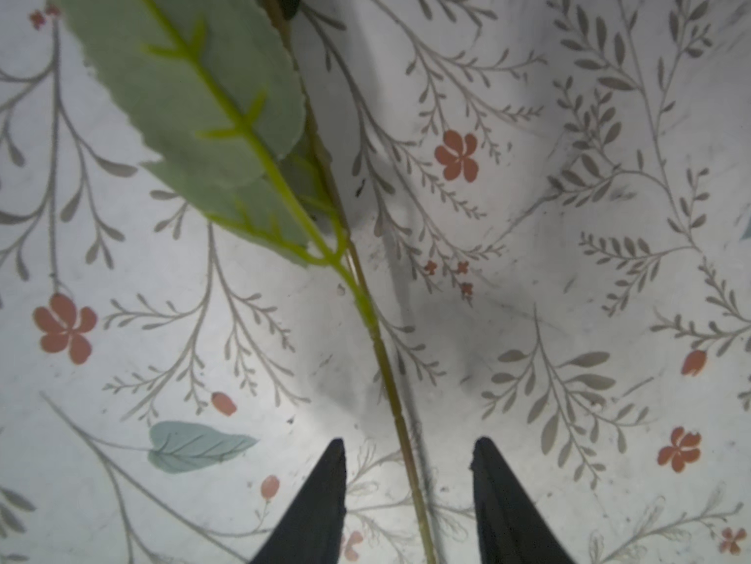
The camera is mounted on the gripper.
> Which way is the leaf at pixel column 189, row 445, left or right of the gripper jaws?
left
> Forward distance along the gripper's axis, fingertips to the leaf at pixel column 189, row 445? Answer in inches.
0.4 inches
